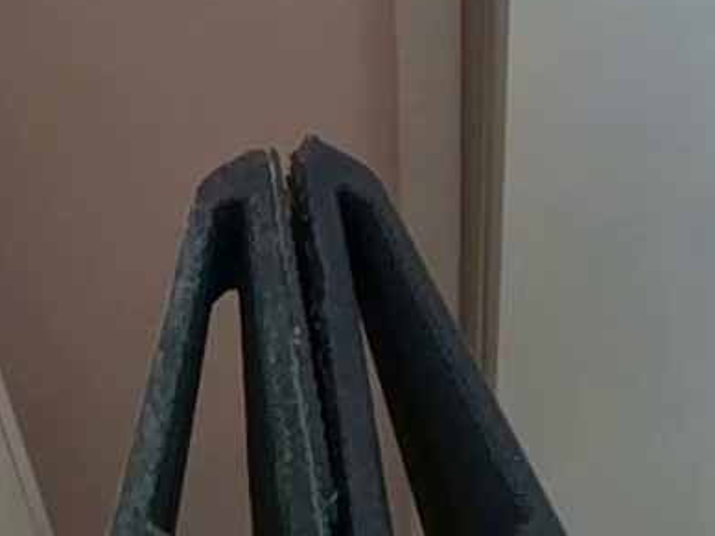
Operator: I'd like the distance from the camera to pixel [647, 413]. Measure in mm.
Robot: Approximately 764 mm.
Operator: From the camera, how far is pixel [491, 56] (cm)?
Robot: Approximately 61.9 cm.
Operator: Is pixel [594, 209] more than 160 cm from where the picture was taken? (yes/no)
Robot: No.
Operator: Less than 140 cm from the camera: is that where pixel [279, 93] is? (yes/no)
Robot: Yes.
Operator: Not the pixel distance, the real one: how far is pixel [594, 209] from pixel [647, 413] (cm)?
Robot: Approximately 16.0 cm.
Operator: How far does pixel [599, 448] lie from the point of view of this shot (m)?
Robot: Approximately 0.784 m.
